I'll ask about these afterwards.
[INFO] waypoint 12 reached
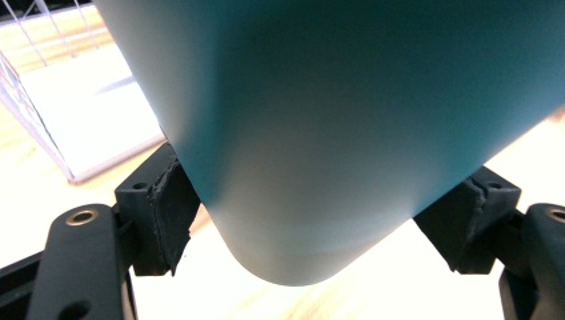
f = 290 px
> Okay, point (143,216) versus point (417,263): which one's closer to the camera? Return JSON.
{"result": "point (143,216)"}
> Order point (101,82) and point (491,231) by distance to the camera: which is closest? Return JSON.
{"result": "point (491,231)"}
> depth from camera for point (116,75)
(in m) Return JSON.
{"result_m": 0.295}
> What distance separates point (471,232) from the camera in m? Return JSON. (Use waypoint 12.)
{"result_m": 0.076}
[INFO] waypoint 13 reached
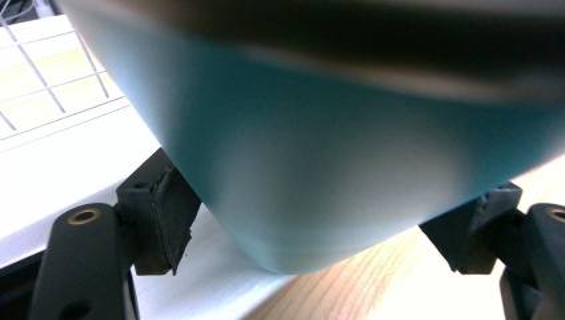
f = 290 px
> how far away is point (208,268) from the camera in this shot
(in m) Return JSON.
{"result_m": 0.141}
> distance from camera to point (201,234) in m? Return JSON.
{"result_m": 0.151}
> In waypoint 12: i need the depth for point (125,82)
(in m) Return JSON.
{"result_m": 0.286}
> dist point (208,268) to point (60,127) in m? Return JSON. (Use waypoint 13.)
{"result_m": 0.132}
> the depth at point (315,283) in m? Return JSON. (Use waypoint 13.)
{"result_m": 0.142}
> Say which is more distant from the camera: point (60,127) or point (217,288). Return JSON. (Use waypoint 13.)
{"result": "point (60,127)"}
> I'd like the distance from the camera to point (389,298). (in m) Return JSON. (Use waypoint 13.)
{"result_m": 0.141}
